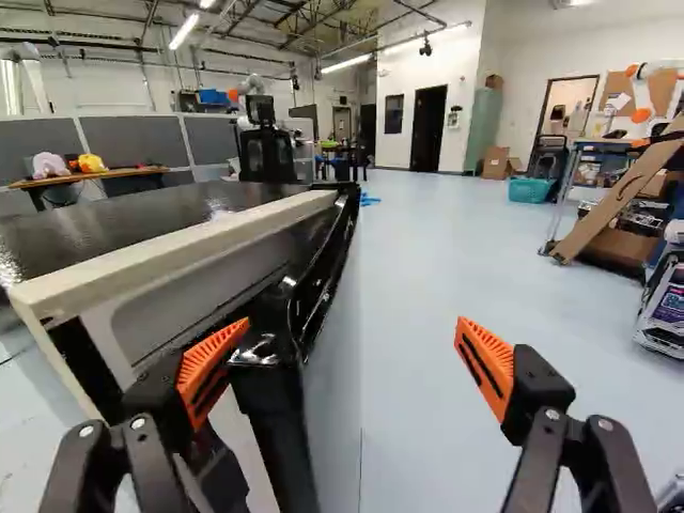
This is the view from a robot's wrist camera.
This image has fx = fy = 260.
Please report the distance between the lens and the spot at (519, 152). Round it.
about 19 feet
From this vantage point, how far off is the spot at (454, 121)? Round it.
about 20 feet
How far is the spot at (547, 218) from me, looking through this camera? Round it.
about 10 feet
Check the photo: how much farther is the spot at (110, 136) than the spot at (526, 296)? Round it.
about 2 feet
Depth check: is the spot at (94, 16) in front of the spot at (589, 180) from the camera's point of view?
nope
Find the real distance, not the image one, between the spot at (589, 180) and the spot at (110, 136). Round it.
about 19 feet
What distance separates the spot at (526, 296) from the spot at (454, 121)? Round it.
about 19 feet
